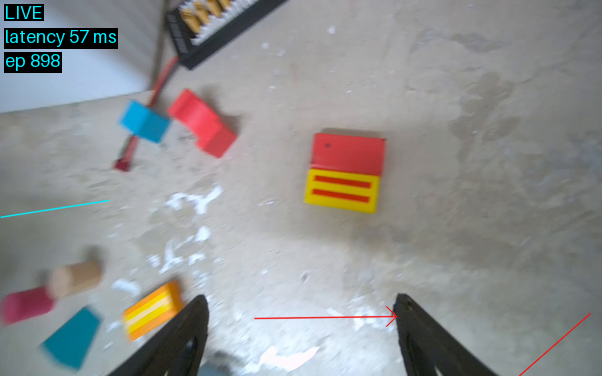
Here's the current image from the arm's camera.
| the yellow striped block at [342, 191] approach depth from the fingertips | 3.7 in |
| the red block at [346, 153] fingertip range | 4.8 in |
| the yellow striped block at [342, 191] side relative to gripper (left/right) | Right |
